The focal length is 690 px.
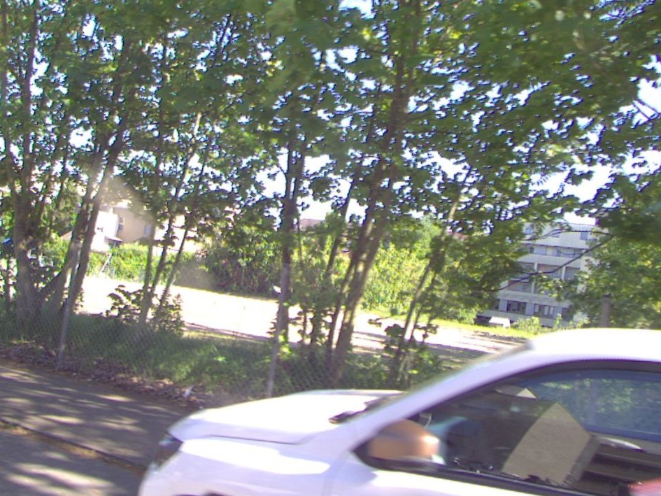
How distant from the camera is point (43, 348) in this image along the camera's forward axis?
8826mm

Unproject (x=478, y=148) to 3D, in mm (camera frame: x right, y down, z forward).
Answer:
(1599, -1029, 7771)

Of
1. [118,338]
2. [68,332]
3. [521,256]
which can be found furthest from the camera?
[521,256]

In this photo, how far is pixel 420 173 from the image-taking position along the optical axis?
10.2 m

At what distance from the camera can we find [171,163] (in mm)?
12020

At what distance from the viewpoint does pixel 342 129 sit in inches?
261

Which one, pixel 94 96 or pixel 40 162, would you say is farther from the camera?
pixel 40 162

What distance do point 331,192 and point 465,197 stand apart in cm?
244

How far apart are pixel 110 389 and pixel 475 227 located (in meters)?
4.69

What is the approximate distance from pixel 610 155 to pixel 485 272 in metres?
2.98

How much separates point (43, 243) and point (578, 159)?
298 inches

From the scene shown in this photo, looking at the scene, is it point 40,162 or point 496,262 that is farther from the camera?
point 40,162

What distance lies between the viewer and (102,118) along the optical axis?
8684 mm

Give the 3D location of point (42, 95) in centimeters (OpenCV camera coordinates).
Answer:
(-434, -220, 1019)

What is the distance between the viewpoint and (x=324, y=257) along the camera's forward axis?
7.84m

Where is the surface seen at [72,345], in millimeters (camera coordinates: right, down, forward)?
(-3685, 1330, 9517)

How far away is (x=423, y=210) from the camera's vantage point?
29.5 feet

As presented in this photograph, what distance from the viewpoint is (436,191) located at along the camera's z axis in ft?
32.1

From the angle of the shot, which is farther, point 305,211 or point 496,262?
point 496,262

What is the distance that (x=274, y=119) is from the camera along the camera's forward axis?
257 inches

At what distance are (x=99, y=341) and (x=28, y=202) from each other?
2282 mm

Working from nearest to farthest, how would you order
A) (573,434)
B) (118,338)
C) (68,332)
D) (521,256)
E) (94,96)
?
(573,434)
(94,96)
(68,332)
(118,338)
(521,256)

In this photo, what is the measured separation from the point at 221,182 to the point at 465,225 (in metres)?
4.02
